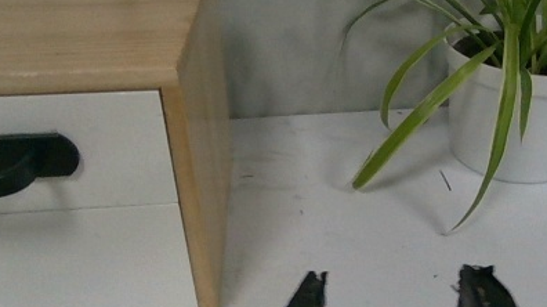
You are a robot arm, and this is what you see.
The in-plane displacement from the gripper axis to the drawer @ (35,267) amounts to 205 mm to the left and 183 mm down.
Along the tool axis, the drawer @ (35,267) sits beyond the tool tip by 208 mm.
